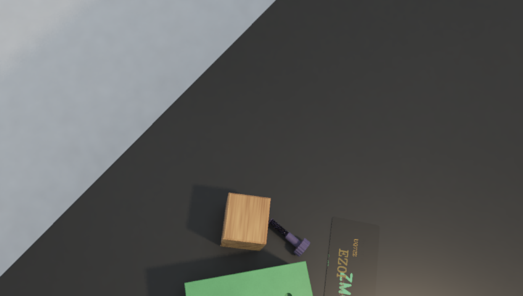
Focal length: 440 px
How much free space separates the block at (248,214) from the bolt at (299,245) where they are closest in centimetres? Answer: Roughly 0.5 centimeters
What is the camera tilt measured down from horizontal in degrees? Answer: Roughly 69°
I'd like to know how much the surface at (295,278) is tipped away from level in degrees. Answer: Roughly 0°
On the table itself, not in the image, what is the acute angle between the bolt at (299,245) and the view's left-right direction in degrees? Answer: Roughly 40°
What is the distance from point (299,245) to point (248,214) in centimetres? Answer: Roughly 7.0 centimeters
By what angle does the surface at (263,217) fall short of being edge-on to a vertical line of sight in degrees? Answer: Roughly 90°
